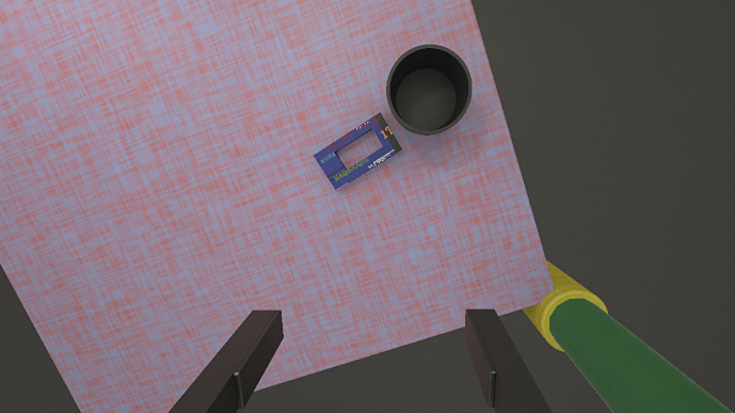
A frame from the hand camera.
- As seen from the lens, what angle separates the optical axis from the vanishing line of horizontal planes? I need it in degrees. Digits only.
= 80
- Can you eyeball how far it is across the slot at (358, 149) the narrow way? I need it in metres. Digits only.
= 0.027
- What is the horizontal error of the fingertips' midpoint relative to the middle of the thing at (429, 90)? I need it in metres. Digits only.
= 0.143
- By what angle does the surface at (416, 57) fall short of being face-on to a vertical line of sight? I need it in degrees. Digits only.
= 87
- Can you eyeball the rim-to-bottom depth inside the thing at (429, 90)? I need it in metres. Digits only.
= 0.064
